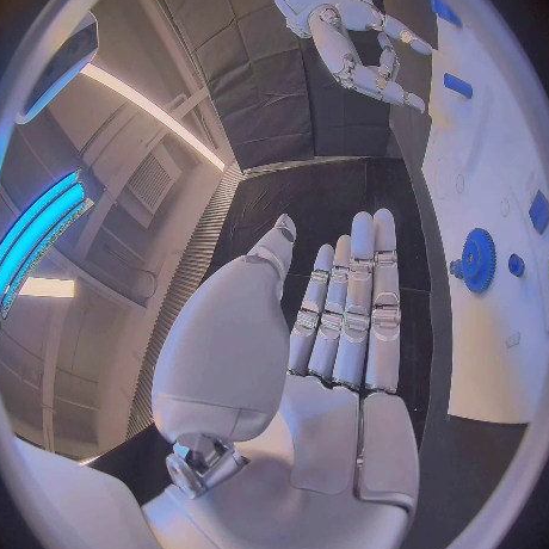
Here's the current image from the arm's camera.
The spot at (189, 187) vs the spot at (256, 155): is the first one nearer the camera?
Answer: no
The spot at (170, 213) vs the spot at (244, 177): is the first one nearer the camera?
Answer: no
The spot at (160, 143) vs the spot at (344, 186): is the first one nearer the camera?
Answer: no
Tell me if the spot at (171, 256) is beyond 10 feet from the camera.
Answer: no
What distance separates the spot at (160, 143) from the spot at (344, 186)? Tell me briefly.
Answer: Roughly 6 feet in a straight line.
